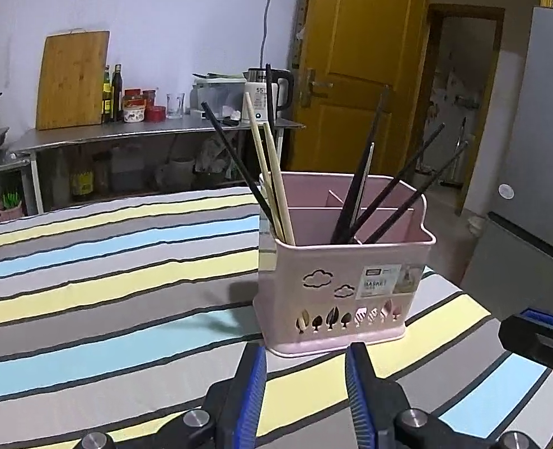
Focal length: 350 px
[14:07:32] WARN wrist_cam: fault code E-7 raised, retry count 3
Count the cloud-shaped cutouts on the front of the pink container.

Two clouds

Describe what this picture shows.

A pink plastic holder with dark and light sticks in it stands on a striped tablecloth in front of a gripper, with a metal side table, a cutting board and a yellow-brown door in the background.

Is the striped table at (50, 298) or point (230, 264) the nearer one? Format: JSON

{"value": "striped table at (50, 298)"}

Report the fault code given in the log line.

E-7

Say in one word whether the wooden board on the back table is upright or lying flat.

Upright

